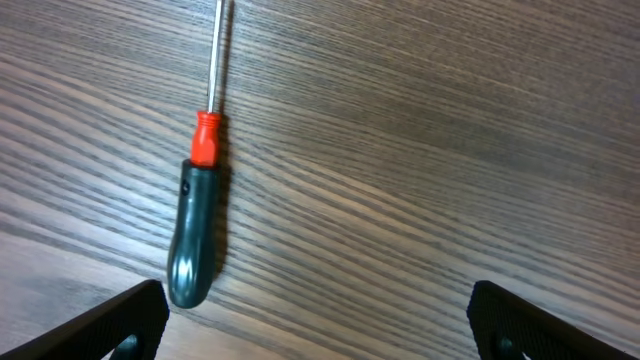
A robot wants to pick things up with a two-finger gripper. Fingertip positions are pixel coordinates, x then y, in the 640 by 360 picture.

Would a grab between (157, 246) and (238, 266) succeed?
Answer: Yes

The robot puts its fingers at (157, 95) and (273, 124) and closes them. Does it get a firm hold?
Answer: No

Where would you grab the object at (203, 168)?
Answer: [[161, 203], [243, 215]]

